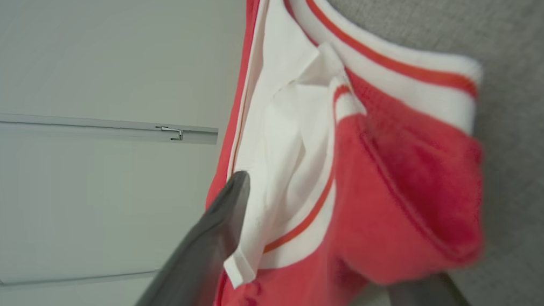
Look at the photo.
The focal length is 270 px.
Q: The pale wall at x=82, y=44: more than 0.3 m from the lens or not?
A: Yes
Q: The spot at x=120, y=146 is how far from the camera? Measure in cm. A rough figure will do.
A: 81 cm
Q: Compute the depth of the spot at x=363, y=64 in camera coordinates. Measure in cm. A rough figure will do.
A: 9 cm
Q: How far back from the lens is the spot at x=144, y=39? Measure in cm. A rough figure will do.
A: 63 cm
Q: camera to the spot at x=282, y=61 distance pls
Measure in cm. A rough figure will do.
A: 13 cm
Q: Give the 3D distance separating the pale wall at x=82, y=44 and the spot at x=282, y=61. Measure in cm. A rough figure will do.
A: 67 cm
